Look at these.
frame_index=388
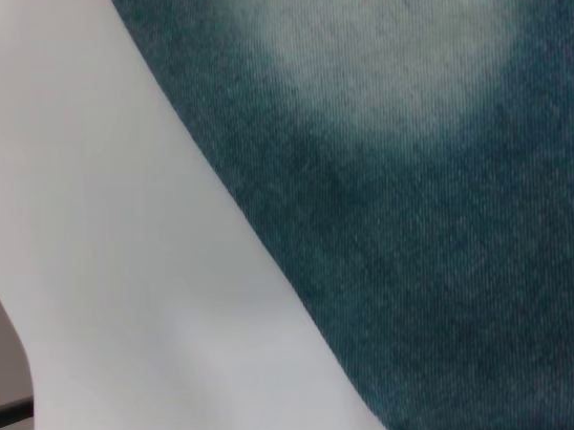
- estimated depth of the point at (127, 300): 9.3 in.
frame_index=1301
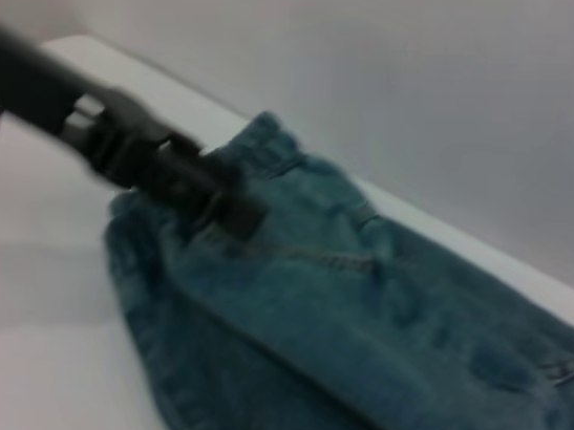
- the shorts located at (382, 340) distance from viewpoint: 12.3 in.
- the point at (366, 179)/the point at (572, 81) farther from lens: The point at (366, 179).
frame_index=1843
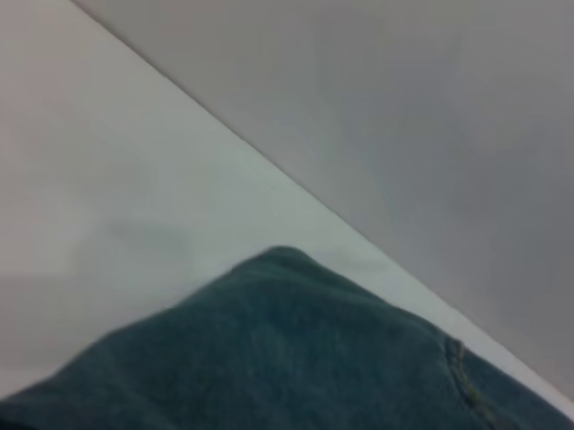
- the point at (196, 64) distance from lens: 19.8 in.
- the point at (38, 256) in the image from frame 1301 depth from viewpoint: 16.2 in.
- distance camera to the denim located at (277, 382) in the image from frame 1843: 11.3 in.
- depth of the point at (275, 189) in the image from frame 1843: 17.6 in.
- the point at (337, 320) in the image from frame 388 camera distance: 8.3 in.
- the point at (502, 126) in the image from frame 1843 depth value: 13.1 in.
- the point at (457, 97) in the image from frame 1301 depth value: 14.4 in.
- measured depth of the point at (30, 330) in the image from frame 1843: 12.1 in.
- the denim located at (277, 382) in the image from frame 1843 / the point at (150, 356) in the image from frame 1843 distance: 2.3 in.
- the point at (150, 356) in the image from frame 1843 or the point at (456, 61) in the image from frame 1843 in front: The point at (150, 356) in the image from frame 1843.
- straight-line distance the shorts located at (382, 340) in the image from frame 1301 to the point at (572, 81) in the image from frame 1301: 6.2 in.
